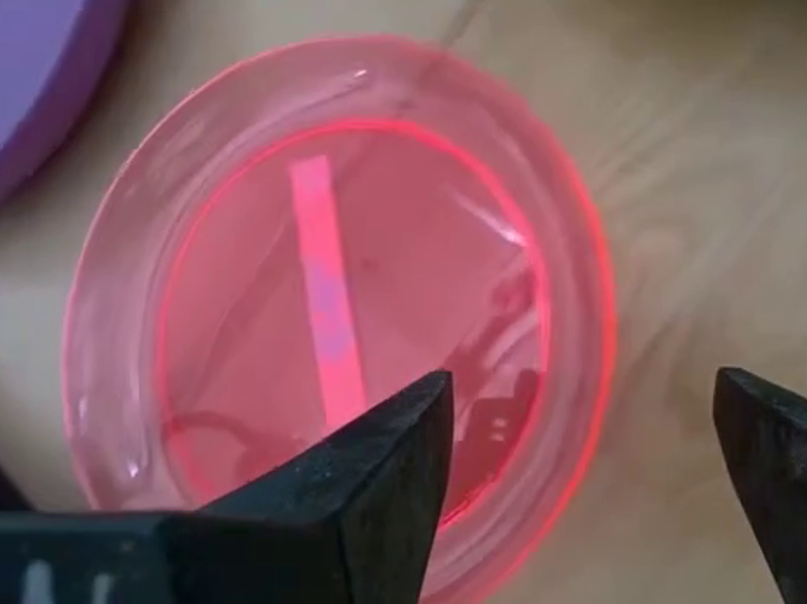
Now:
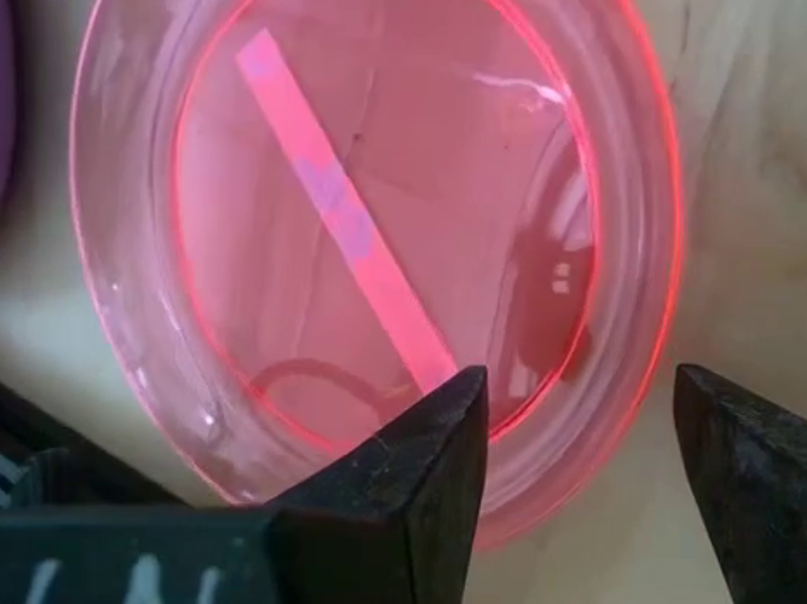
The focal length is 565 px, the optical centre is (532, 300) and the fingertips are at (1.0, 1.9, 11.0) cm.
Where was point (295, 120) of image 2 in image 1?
[321, 231]
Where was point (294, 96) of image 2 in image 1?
[327, 212]
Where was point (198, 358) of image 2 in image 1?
[144, 408]
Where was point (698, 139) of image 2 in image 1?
[627, 364]
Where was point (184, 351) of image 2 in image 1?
[134, 401]
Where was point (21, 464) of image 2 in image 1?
out of view
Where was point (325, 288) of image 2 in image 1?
[288, 370]
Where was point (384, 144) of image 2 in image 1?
[388, 280]
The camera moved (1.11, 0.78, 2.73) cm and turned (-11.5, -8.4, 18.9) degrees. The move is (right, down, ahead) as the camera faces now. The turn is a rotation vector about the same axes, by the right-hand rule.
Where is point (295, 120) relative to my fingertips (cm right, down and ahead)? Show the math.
Match in image 1: (321, 231)
Lens distortion: small
With the camera's turn undone = (321, 231) rotated by (11.5, 8.4, -18.9) degrees = (376, 179)
Disparity in x = 376 − 295 = 81 px
Pixels from centre = 376 − 532 = -156 px
Depth = (focal length × move right − pixels from centre × move ahead) / disparity = (565 × 1.11 − (-156) × 2.73) / 81 = (627.15 − (-425.88)) / 81 = 1053.03 / 81 = 13.0 cm
Right of the camera = (x − centre x) × depth / focal length = (295 − 532) × 13.0 / 565 = -5.5 cm
Down from the camera = (y − centre y) × depth / focal length = (120 − 300) × 13.0 / 565 = -4.1 cm
Offset = (right, down, depth) − fingertips = (-5.5, -4.1, 13.0) − (1.0, 1.9, 11.0) = (-6.5, -6.0, 2.0) cm
Between the fingers? no
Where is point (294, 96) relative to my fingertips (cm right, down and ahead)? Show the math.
Match in image 1: (327, 212)
Lens distortion: small
With the camera's turn undone = (327, 212) rotated by (11.5, 8.4, -18.9) degrees = (374, 158)
Disparity in x = 374 − 294 = 80 px
Pixels from centre = 374 − 532 = -158 px
Depth = (focal length × move right − pixels from centre × move ahead) / disparity = (565 × 1.11 − (-158) × 2.73) / 80 = (627.15 − (-431.34)) / 80 = 1058.49 / 80 = 13.2 cm
Right of the camera = (x − centre x) × depth / focal length = (294 − 532) × 13.2 / 565 = -5.6 cm
Down from the camera = (y − centre y) × depth / focal length = (96 − 300) × 13.2 / 565 = -4.8 cm
Offset = (right, down, depth) − fingertips = (-5.6, -4.8, 13.2) − (1.0, 1.9, 11.0) = (-6.6, -6.7, 2.2) cm
Between the fingers? no
